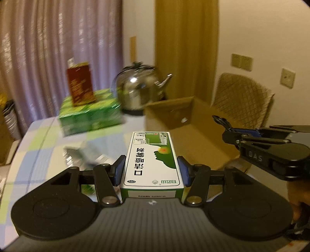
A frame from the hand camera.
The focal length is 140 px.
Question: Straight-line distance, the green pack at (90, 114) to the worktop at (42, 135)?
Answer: About 273 mm

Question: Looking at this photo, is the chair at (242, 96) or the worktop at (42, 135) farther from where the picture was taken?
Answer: The chair

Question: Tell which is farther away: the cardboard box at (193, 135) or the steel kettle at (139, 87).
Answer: The steel kettle

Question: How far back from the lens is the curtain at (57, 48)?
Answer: About 1057 mm

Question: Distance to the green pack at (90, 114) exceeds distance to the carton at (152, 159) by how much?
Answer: About 390 mm

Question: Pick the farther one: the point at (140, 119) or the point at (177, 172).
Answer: The point at (140, 119)

